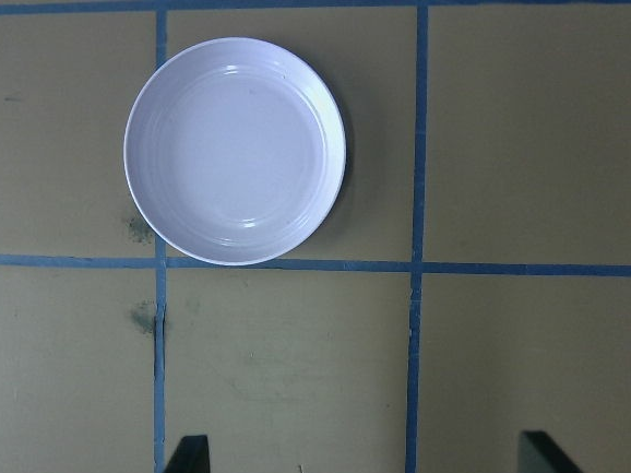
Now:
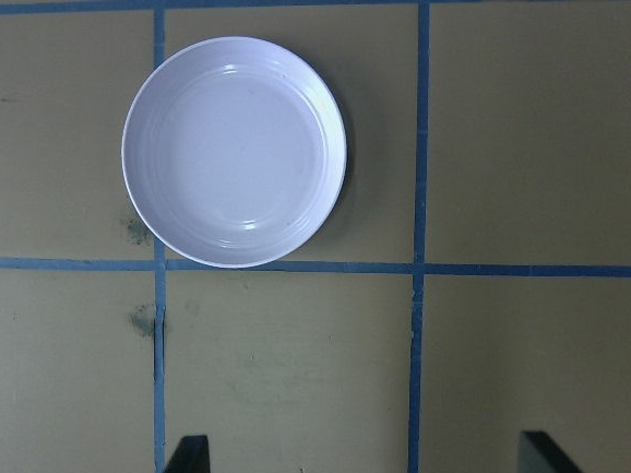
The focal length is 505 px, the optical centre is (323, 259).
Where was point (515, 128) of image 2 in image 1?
[513, 128]
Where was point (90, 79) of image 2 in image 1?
[92, 78]
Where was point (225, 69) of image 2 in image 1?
[226, 69]
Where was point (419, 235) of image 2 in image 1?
[418, 234]
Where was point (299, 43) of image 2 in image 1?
[300, 44]
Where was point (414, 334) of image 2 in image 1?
[412, 332]
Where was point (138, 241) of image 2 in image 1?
[139, 239]
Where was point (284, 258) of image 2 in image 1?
[283, 256]
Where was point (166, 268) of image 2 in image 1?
[167, 265]
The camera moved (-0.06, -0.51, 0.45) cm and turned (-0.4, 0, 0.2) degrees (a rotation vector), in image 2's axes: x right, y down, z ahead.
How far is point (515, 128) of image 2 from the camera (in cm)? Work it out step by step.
Match in image 1: (513, 128)
Lens distortion: small
With the camera's turn undone = (513, 128) rotated by (0.4, 0, -0.2) degrees = (513, 124)
Parallax in y = 124 - 128 = -4 px, too small to triangulate
Estimated depth ≈ 44.4 cm
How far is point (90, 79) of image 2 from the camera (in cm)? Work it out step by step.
Match in image 1: (92, 78)
Lens distortion: small
With the camera's turn undone = (92, 78) rotated by (0.4, 0, -0.2) degrees = (91, 75)
Parallax in y = 75 - 79 = -4 px, too small to triangulate
Estimated depth ≈ 47.3 cm
